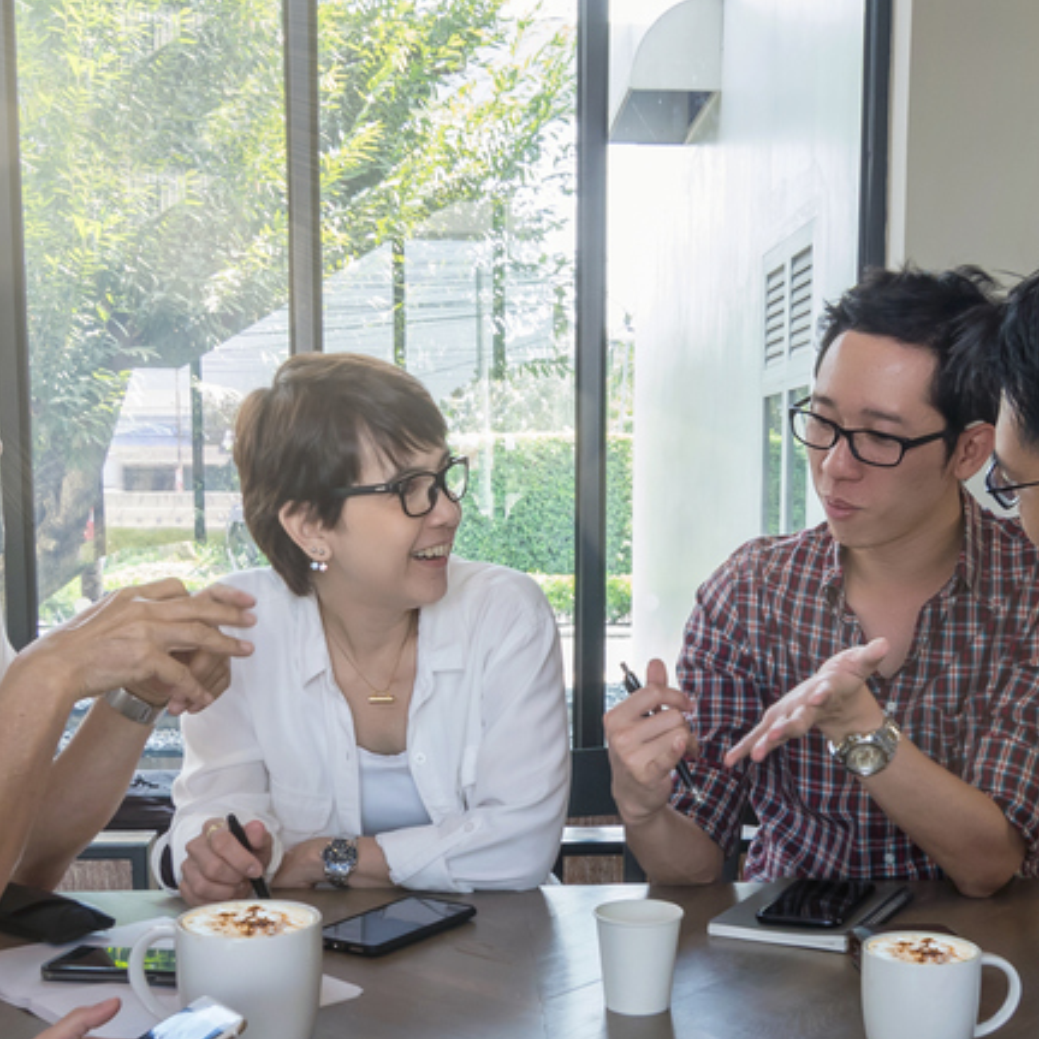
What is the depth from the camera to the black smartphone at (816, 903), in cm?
184.9
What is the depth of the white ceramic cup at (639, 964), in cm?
151.4
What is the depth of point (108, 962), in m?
1.664
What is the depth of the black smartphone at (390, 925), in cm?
180.5
